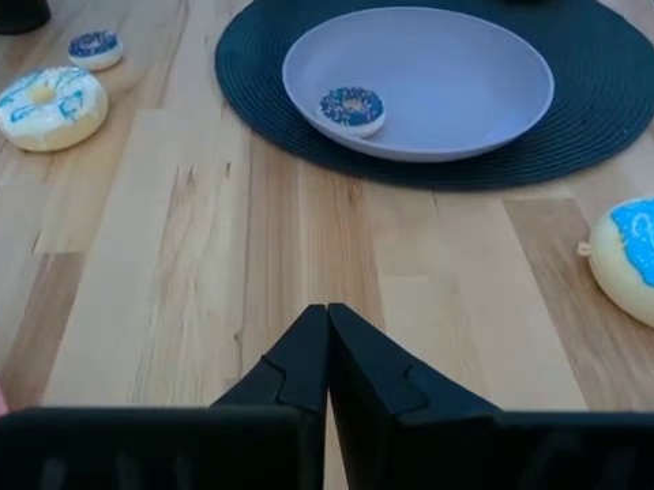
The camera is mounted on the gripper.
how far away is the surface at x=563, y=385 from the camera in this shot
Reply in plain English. The depth of the surface at x=563, y=385 is 22.0 cm.
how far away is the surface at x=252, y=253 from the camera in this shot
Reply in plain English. The depth of the surface at x=252, y=253 is 26.5 cm.
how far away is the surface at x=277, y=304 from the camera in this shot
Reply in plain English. The depth of the surface at x=277, y=304 is 24.3 cm.
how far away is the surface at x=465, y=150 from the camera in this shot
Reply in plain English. The depth of the surface at x=465, y=150 is 28.4 cm.
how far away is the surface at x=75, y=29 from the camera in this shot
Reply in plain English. The depth of the surface at x=75, y=29 is 44.4 cm.
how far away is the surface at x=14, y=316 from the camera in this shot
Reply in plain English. The depth of the surface at x=14, y=316 is 23.2 cm.
